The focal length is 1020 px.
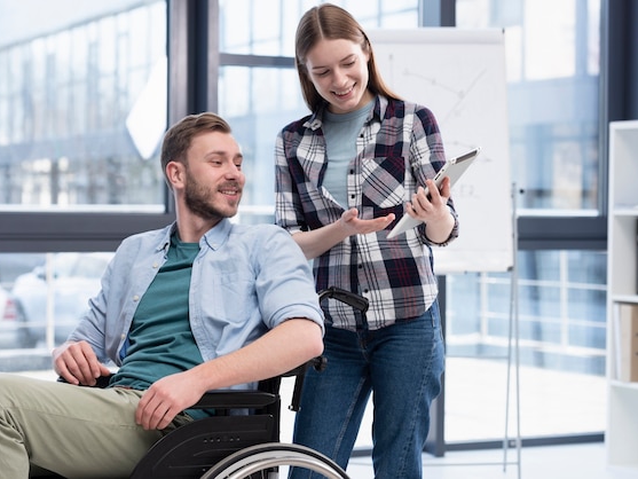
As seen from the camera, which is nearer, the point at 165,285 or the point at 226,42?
the point at 165,285

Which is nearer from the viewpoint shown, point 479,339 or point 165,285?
point 165,285

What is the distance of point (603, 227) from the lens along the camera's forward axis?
453 cm

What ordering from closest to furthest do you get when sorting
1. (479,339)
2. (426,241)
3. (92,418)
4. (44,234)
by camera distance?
(92,418), (426,241), (44,234), (479,339)

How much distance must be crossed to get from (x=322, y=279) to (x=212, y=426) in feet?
1.77

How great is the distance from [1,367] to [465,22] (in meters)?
2.31

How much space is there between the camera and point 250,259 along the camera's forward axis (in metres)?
2.07

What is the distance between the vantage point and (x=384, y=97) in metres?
2.21

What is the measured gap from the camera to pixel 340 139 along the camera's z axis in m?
2.21

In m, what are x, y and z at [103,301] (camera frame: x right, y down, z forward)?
(-0.46, 0.13, 2.17)

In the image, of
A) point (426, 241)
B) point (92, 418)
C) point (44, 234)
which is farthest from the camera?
point (44, 234)

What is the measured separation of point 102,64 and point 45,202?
55 cm

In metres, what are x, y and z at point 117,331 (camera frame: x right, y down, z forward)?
(-0.42, 0.19, 2.11)

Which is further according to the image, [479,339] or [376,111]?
[479,339]

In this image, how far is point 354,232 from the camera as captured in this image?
2056mm

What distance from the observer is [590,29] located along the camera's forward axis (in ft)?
15.0

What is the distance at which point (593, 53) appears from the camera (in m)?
4.57

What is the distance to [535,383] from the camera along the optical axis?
458 cm

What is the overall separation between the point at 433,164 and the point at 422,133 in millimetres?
74

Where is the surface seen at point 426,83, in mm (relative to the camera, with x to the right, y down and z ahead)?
(383, -557, 3636)

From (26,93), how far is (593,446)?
277cm

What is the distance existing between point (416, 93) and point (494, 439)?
1594 mm

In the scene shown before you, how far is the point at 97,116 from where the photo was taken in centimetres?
378
